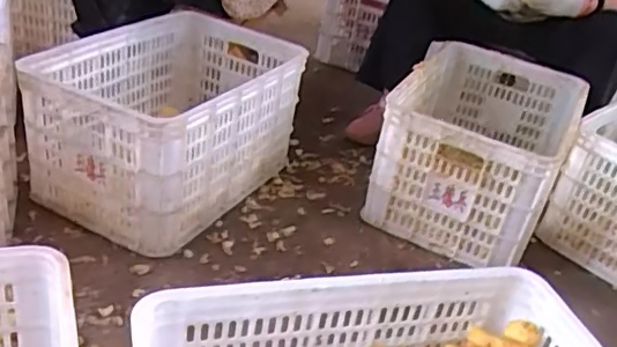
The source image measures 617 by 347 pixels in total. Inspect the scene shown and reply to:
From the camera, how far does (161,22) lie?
4.716ft

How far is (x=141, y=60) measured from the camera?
1.469 m

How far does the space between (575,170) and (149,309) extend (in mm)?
984

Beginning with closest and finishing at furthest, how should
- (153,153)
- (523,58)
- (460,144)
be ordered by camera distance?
(153,153) → (460,144) → (523,58)

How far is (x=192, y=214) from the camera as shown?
4.002ft

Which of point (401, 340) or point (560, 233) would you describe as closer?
point (401, 340)

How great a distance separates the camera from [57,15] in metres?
1.528

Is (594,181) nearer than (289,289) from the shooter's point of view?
No

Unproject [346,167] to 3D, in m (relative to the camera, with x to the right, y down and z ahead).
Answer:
(0.091, -0.015, 1.556)

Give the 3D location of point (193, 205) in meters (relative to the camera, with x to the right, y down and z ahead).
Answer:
(-0.216, 0.060, 1.210)

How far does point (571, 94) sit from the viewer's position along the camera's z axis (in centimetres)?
156.4

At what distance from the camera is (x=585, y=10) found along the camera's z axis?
1.513 metres

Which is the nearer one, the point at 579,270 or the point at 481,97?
the point at 579,270

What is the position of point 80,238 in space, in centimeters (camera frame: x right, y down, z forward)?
(-41.4, 11.8, 116.9)

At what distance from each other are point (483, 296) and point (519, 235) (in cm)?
42.4

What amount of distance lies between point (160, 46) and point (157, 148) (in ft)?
1.552

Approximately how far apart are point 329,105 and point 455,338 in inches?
41.08

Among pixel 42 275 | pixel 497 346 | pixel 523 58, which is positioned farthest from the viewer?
pixel 523 58

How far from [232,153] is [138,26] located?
370mm

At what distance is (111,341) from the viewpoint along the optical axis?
991mm

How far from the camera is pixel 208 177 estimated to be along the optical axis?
1.225 meters

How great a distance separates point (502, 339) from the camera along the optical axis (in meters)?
0.850

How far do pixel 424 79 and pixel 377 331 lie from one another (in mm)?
788
